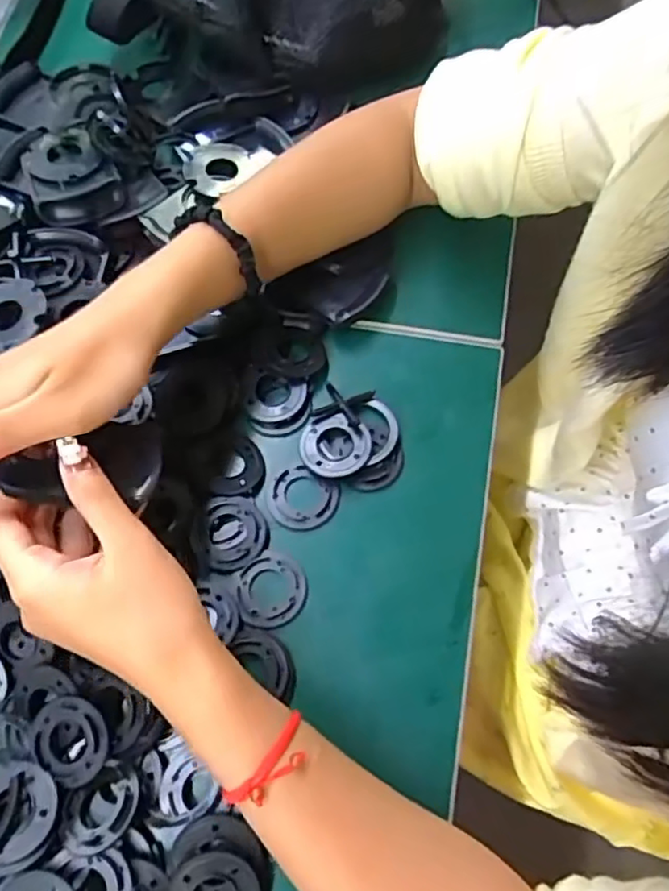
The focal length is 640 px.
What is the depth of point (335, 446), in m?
0.396
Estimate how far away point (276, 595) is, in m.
0.374
